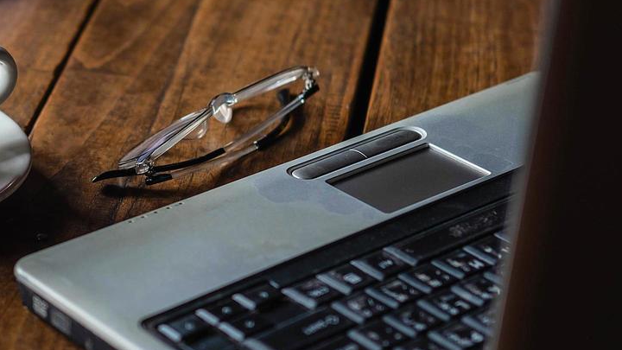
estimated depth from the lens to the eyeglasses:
0.941 meters.
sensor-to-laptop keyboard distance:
0.722 meters.
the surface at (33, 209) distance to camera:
0.872 meters.
